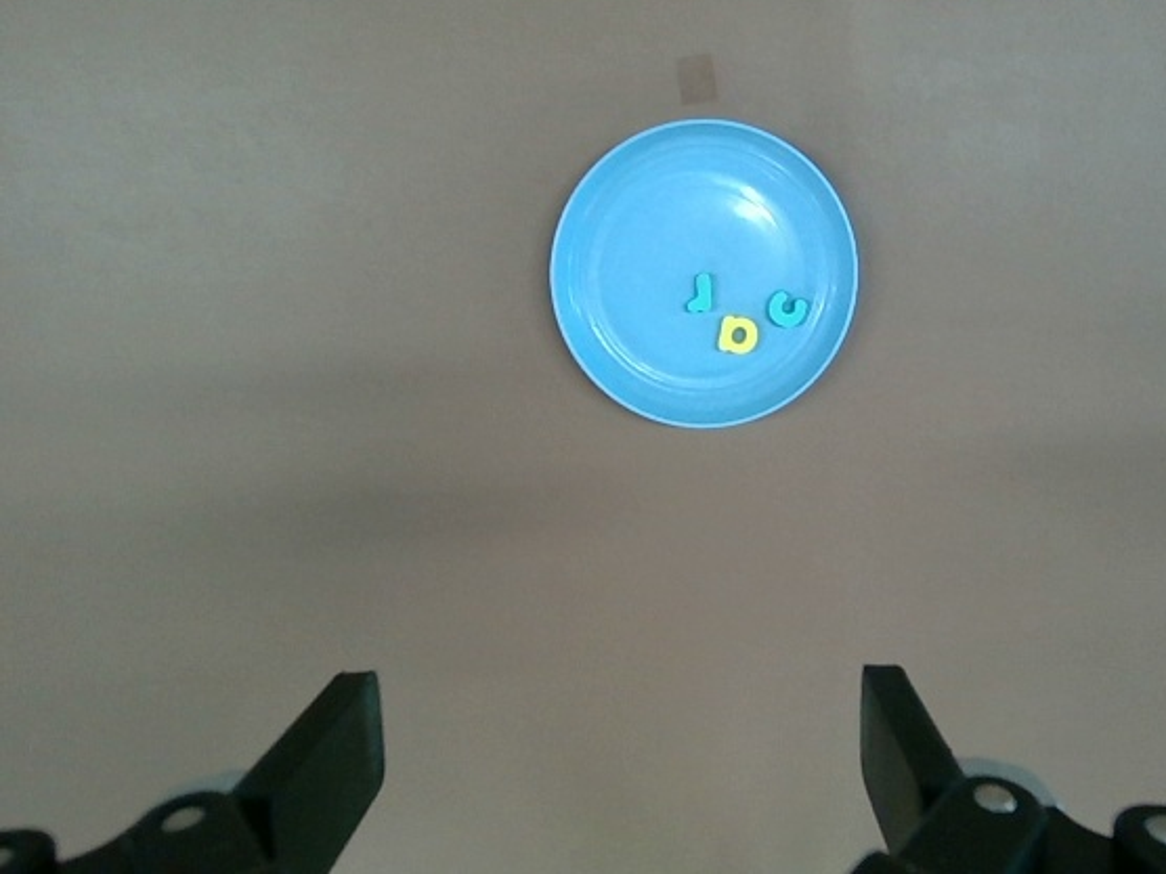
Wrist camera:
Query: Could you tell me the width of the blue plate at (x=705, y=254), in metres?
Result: 0.197 m
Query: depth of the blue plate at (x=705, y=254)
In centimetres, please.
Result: 53.8 cm
